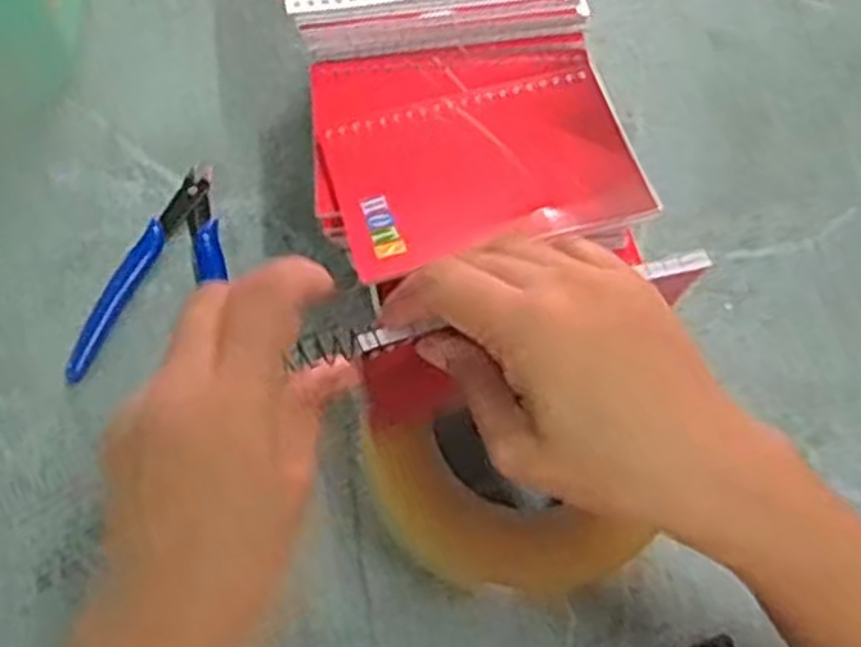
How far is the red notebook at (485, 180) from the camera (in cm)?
42.5
